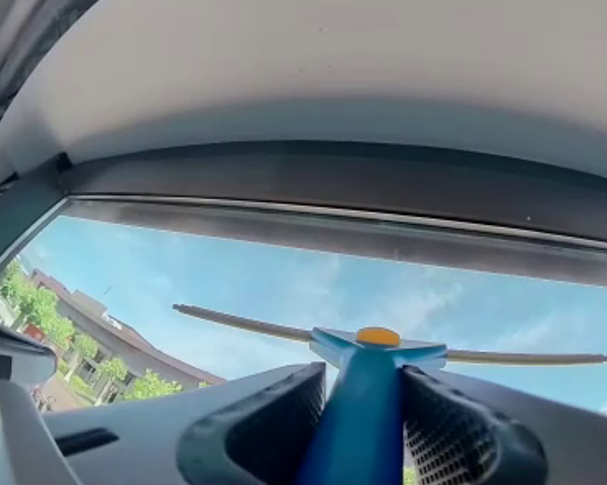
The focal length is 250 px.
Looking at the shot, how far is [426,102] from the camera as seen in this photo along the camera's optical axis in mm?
235

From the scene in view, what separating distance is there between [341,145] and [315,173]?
5.1 centimetres

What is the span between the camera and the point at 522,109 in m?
0.186

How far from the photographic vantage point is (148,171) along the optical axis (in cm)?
45.9

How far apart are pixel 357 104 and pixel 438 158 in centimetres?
12.0

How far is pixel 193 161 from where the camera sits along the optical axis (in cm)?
41.2

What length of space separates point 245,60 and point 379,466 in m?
0.384

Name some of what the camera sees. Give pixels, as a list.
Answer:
- blue handle (347,479)
- blade (502,359)

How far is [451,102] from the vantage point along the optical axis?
8.72 inches

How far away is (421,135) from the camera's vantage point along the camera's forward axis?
264mm

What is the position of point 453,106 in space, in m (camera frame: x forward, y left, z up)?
(0.223, -0.160, 0.158)

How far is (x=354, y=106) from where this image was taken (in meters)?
0.272

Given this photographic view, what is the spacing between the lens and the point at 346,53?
234 mm

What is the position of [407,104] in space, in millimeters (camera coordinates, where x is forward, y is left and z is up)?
(246, -112, 162)

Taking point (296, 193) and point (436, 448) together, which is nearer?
point (436, 448)

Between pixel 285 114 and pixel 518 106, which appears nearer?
pixel 518 106

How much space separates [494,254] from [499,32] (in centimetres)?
26.7
